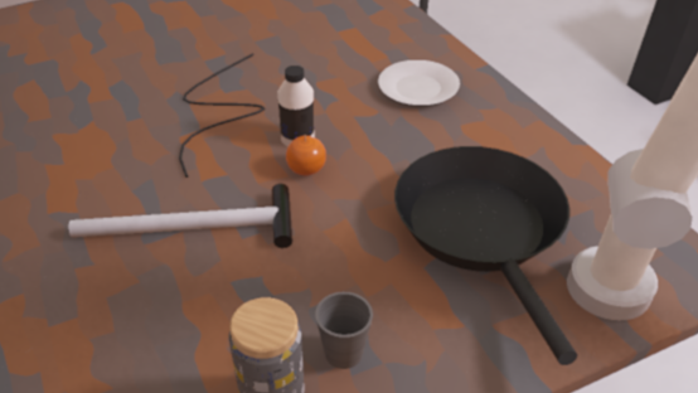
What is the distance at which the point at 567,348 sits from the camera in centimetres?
76.9

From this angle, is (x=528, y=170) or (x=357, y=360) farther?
(x=528, y=170)

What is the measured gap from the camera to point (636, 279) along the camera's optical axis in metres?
0.872

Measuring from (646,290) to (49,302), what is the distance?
2.521 ft

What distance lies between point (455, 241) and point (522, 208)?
0.124 meters

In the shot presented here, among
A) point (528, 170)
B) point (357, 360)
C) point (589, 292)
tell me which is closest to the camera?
point (357, 360)

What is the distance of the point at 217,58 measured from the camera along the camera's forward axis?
1350mm

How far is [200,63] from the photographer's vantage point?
4.386 feet

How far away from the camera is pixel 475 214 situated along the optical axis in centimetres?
102.7

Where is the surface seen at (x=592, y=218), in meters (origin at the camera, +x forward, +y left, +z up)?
(1.030, -0.349, -0.033)

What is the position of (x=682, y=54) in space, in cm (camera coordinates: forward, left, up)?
(234.4, -106.0, 44.8)

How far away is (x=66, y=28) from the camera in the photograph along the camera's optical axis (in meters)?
1.438

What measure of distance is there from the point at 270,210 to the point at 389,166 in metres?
0.222

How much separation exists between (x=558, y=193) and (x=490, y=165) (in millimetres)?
115

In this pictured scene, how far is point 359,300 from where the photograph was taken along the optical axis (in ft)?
2.670

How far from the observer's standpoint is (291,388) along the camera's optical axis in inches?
28.74

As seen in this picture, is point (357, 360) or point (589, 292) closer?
point (357, 360)
